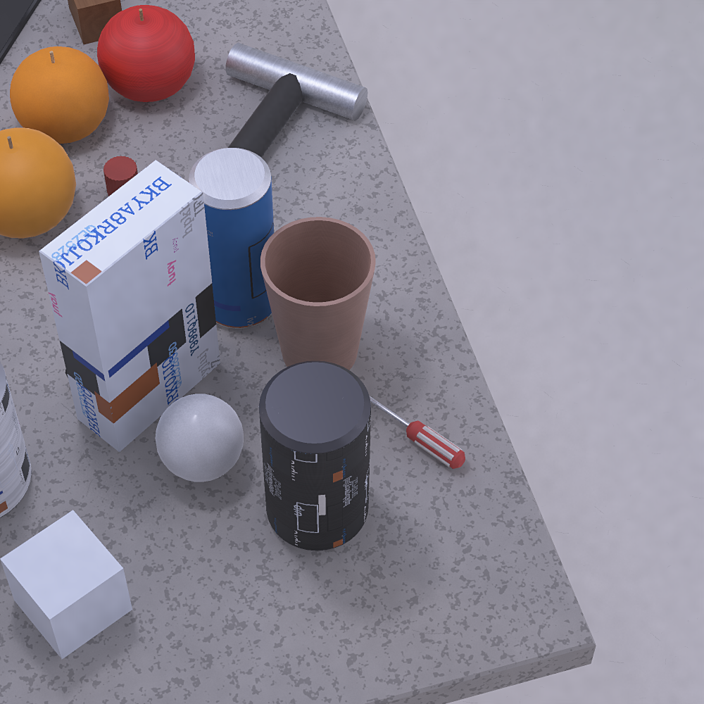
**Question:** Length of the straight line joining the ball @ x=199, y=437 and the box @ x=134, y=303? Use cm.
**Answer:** Just about 9.7 cm.

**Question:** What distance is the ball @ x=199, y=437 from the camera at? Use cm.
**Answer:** 104.4 cm.

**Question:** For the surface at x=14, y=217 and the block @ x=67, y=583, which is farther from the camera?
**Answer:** The surface at x=14, y=217, by depth.

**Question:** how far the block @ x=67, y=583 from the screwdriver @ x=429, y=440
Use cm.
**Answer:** Looks like 25.6 cm.

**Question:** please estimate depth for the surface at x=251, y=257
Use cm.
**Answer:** Close to 109.7 cm.

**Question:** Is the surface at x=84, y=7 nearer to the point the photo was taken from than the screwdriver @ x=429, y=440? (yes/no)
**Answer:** No

